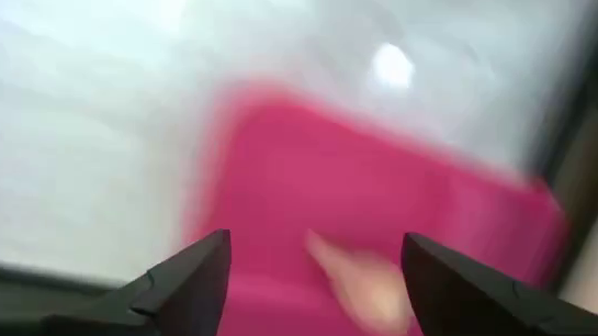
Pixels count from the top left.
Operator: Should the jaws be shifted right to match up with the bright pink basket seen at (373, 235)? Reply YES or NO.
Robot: YES.
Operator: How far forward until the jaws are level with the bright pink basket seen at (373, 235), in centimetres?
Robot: For the fingertips to be even with the bright pink basket seen at (373, 235), the arm must advance 12 cm.
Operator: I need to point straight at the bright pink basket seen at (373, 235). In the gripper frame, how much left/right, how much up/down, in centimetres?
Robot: The alignment correction needed for the bright pink basket seen at (373, 235) in the gripper frame is 5 cm to the right and 6 cm down.
